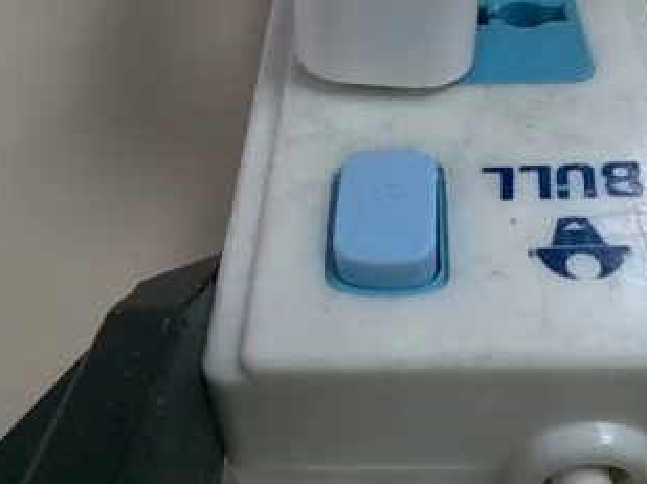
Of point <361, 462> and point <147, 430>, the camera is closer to point <147, 430>.
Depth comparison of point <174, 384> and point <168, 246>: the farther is point <168, 246>.
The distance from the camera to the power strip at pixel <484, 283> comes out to 3.3 inches.
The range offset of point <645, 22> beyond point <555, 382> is 1.4 inches.
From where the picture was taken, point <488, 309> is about 3.2 inches away.
